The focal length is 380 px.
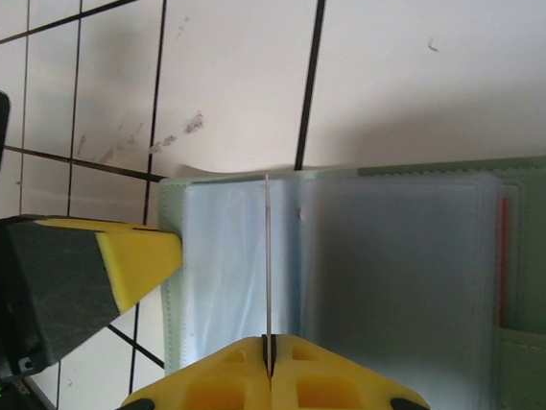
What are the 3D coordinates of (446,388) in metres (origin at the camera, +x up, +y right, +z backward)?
(-0.053, 0.050, -0.108)

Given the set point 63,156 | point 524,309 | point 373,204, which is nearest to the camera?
point 524,309

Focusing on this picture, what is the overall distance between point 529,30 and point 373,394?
10.1 centimetres

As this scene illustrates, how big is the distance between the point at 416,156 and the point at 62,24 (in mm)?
283

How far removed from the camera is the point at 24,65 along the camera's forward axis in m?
0.329

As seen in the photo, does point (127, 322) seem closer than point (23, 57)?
Yes

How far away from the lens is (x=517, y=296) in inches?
3.99

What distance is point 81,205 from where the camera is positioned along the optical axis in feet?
0.860

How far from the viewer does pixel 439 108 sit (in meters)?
0.116

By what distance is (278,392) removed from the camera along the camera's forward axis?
0.207 feet

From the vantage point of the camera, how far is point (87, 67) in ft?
0.839

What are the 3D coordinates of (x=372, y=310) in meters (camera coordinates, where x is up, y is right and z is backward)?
(-0.034, 0.032, -0.120)

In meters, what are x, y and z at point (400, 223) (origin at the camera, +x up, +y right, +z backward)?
(-0.006, 0.039, -0.115)

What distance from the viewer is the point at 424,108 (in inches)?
4.67

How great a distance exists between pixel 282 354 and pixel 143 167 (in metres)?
0.164

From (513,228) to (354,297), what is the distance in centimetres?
5.0

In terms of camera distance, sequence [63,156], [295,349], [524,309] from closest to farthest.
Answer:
[295,349], [524,309], [63,156]

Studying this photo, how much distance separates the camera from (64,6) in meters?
0.277

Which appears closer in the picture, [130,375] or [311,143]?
[311,143]

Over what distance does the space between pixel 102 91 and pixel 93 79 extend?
0.051 feet

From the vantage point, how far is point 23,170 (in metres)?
0.331

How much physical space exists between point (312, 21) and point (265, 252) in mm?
88
